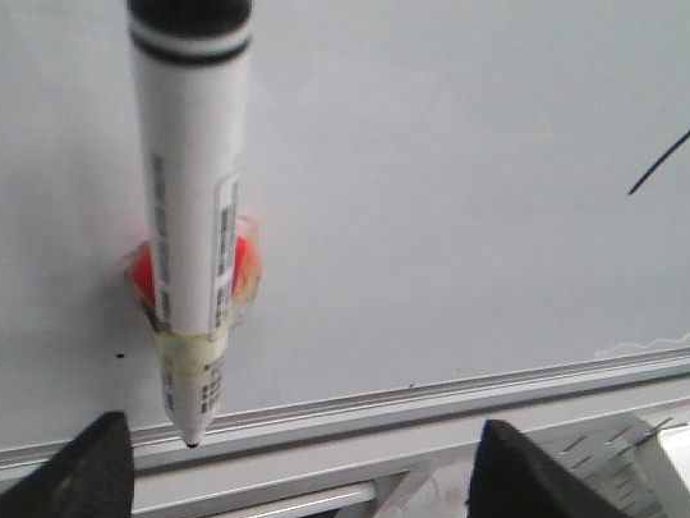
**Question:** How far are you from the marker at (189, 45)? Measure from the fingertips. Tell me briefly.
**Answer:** From the fingertips, the distance to the marker at (189, 45) comes to 76 mm.

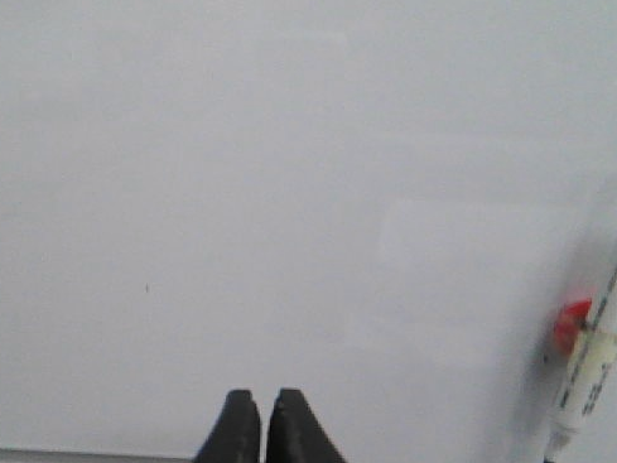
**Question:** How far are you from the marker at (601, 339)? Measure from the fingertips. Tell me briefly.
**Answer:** From the fingertips, the distance to the marker at (601, 339) comes to 186 mm.

